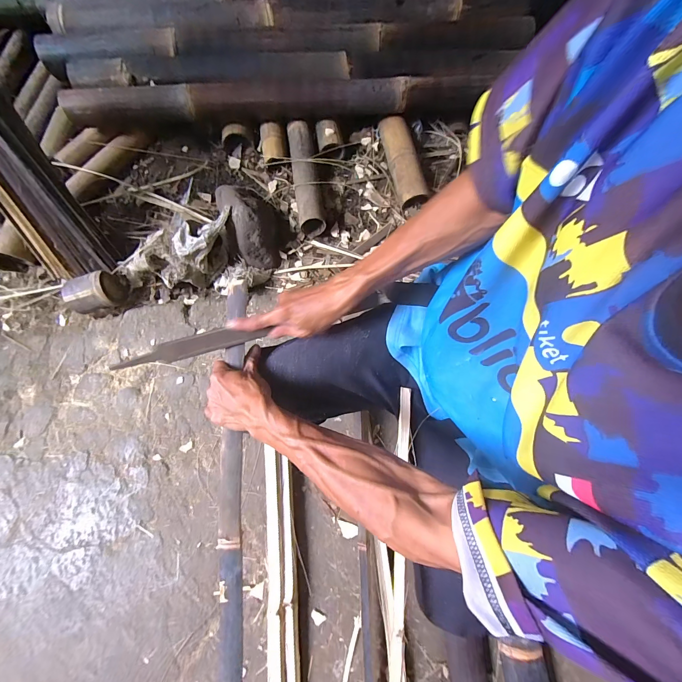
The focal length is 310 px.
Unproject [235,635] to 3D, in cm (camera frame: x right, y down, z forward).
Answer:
(-12.1, 33.7, 35.2)

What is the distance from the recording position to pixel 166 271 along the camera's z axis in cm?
73.7

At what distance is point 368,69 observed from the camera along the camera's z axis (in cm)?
73.8

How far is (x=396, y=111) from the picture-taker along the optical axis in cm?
77.5

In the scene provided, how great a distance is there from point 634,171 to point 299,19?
958mm

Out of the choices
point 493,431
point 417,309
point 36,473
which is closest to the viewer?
point 493,431

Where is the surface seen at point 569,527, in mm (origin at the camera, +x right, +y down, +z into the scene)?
(129, 105, 174)

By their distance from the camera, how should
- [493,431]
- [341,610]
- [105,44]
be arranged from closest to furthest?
[493,431], [341,610], [105,44]

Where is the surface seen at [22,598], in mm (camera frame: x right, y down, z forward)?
(-594, 480, 575)

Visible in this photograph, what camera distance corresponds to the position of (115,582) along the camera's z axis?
0.583 meters

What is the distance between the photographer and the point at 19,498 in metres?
0.618

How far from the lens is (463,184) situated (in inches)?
11.75

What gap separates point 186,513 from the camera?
61.2 centimetres

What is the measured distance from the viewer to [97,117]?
69.5 cm

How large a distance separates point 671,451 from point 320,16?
1.069 metres

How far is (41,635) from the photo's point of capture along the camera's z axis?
22.03 inches

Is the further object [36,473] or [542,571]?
[36,473]

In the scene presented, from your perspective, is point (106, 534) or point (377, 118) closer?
point (106, 534)

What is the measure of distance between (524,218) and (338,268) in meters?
0.574

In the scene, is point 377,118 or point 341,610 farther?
point 377,118

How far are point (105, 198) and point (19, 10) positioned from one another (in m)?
0.516

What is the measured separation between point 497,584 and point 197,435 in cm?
61.9

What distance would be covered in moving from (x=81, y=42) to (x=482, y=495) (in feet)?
3.804
